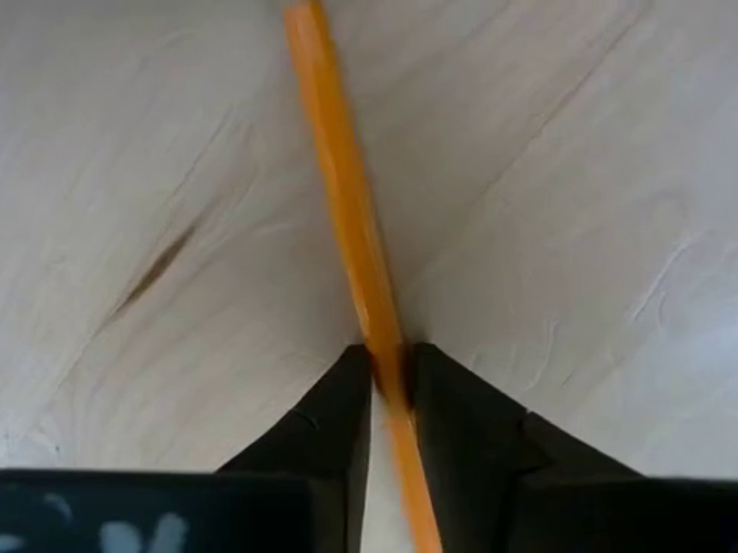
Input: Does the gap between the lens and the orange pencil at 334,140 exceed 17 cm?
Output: No
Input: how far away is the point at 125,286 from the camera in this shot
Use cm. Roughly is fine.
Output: It's roughly 10 cm from the lens.
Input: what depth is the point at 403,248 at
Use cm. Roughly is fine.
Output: 9 cm.
